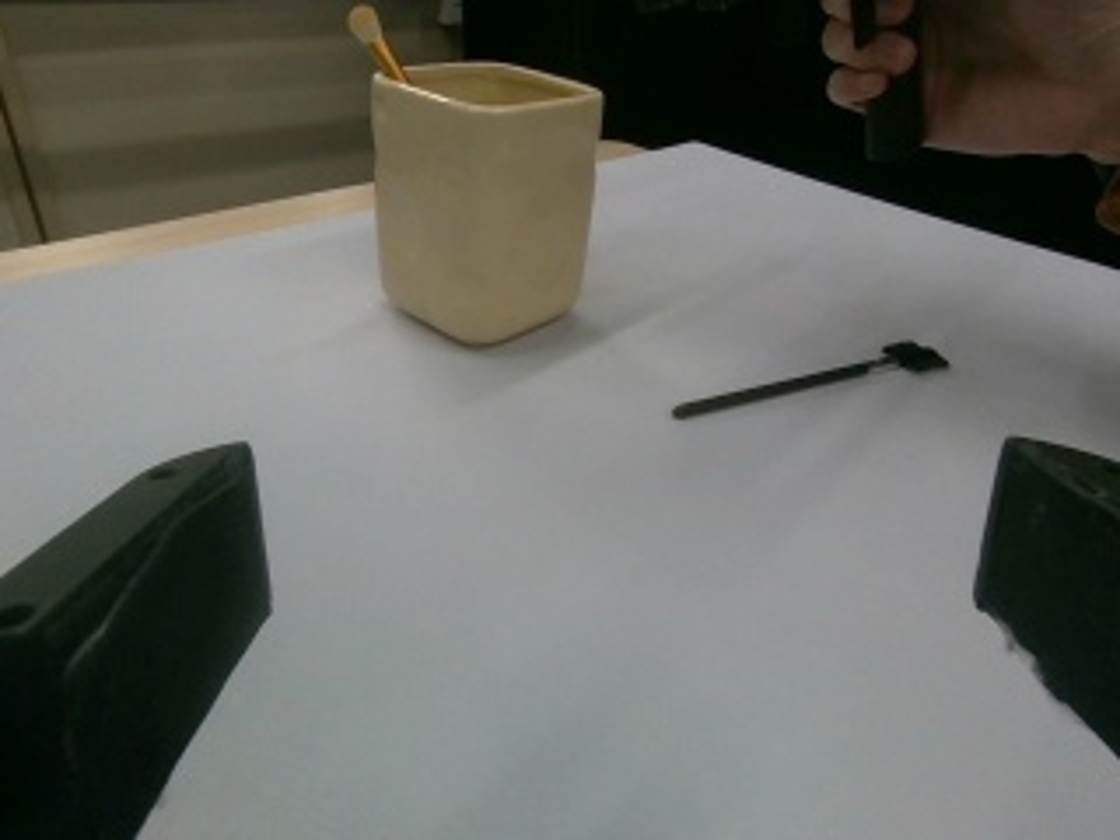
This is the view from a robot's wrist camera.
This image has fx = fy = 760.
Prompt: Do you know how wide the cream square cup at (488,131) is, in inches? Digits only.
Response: 3.9

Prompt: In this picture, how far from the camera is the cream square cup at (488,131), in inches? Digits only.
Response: 11.7

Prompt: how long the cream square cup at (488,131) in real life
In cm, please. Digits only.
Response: 14.1

